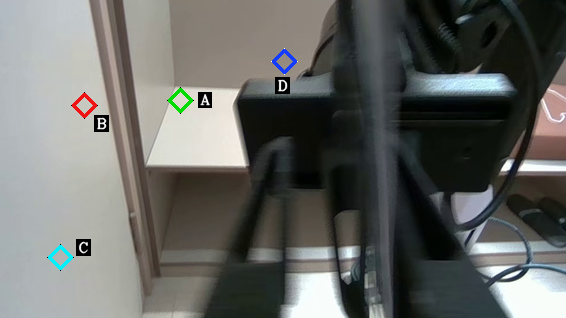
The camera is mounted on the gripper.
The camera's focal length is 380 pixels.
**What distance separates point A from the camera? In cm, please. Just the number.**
121.8

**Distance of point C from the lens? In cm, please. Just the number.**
54.9

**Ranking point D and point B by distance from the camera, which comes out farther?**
point D

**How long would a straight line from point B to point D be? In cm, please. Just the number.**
80.3

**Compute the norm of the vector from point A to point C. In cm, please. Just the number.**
74.6

